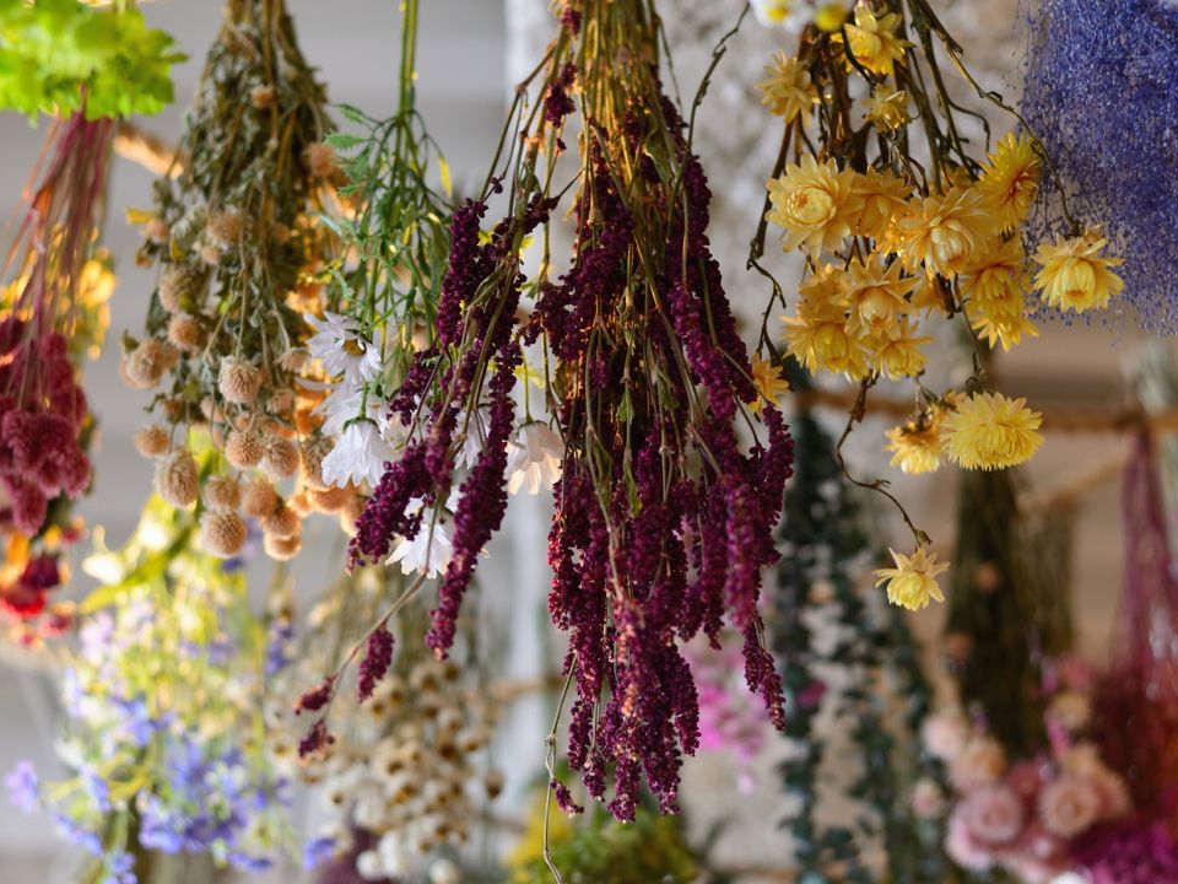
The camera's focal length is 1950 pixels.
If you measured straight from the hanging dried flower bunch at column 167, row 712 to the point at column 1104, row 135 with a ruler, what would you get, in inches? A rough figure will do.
34
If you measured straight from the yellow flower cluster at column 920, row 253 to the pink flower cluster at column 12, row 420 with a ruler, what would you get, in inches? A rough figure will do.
19
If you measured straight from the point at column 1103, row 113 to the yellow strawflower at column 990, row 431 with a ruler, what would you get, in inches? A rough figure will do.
6
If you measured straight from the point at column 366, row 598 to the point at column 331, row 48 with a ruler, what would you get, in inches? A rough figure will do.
26
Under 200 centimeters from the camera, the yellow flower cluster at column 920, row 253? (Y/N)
Y
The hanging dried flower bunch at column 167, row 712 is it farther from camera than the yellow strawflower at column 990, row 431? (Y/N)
Y
